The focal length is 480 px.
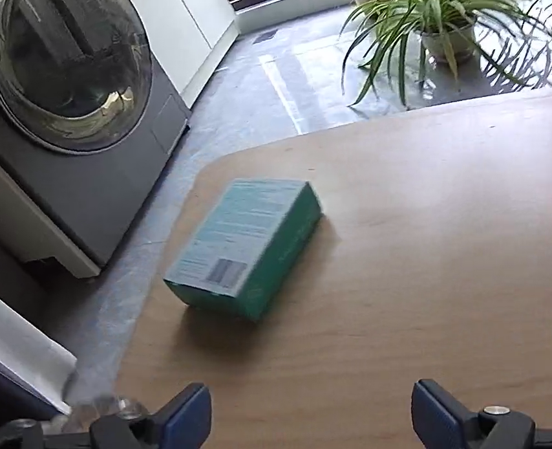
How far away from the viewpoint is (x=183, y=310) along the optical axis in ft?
1.111

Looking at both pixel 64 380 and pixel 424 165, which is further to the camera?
pixel 64 380

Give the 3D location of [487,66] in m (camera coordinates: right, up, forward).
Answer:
(0.478, 0.378, 1.002)

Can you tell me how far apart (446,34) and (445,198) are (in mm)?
838

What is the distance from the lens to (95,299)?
104.8 cm

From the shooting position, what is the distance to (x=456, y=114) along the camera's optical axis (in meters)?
0.358

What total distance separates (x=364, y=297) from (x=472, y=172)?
0.118 metres

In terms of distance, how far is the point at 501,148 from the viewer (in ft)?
1.025

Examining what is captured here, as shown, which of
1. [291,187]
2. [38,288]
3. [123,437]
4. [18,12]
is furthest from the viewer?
[38,288]

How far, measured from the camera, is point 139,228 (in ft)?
3.843

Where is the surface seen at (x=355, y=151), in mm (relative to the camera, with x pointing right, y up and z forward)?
(63, 59, 382)

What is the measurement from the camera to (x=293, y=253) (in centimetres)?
32.0

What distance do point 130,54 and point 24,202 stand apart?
1.498ft

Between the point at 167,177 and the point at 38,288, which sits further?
the point at 167,177

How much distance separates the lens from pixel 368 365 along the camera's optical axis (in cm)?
24.5

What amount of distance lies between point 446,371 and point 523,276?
70 mm

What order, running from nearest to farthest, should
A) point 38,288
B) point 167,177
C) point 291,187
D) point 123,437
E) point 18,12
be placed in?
1. point 123,437
2. point 291,187
3. point 18,12
4. point 38,288
5. point 167,177

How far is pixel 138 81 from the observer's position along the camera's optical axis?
1135mm

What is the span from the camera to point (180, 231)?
0.408 m

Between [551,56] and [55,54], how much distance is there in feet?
3.617

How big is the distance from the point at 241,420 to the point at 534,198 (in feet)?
0.731

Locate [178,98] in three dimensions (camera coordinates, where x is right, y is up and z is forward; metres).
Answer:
(-0.289, 0.374, 1.381)

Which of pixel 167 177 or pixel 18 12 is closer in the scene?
pixel 18 12
